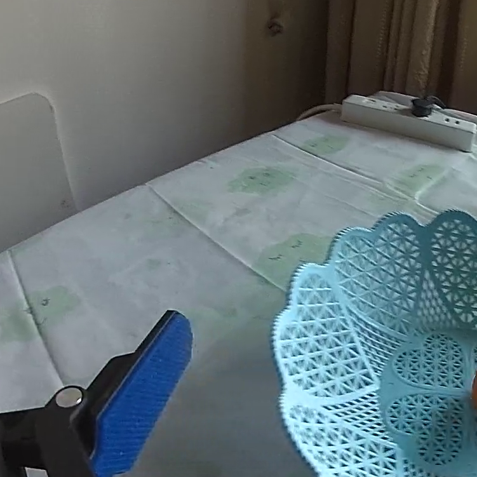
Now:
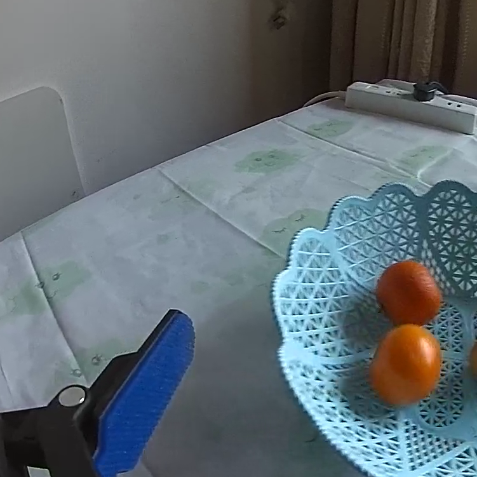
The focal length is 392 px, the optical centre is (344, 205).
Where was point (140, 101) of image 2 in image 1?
[132, 109]
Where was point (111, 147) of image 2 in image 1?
[102, 156]
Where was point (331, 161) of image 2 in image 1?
[327, 180]
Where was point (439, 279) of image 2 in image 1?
[441, 310]
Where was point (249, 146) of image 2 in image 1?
[243, 163]
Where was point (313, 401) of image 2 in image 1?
[313, 448]
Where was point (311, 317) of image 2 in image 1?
[311, 356]
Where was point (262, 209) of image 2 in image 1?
[257, 233]
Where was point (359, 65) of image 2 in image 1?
[355, 75]
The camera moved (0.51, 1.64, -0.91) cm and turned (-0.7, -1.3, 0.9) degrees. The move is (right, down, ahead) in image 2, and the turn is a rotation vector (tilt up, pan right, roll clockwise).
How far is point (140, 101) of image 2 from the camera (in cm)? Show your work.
In image 1: (132, 109)
Lens distortion: too large to triangulate
Depth ≈ 59.6 cm
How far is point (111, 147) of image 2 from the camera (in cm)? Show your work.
In image 1: (102, 156)
Lens distortion: too large to triangulate
Depth ≈ 58.3 cm
